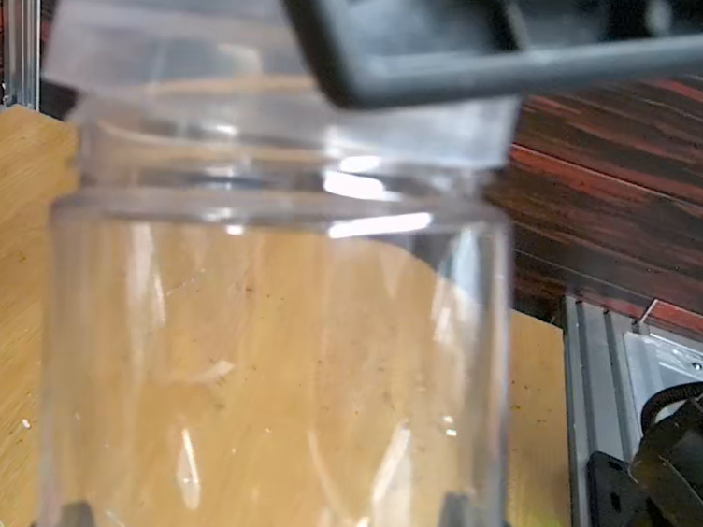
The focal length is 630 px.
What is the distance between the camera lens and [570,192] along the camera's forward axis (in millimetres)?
702

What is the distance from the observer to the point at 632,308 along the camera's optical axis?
0.76 metres

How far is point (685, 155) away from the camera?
2.168ft

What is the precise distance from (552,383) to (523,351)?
0.123 ft

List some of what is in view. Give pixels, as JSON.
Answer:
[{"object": "jar", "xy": [276, 334]}, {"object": "lid", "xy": [159, 17]}]

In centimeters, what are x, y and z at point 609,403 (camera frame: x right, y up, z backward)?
(23.1, -11.4, -64.7)

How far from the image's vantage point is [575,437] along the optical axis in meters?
0.60

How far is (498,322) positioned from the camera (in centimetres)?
7.9

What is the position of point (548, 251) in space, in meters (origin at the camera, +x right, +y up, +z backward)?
(0.210, 0.018, -0.742)

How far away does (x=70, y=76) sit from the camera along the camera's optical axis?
6.8cm

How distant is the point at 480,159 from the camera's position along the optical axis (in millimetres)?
75

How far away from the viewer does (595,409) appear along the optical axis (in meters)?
0.64
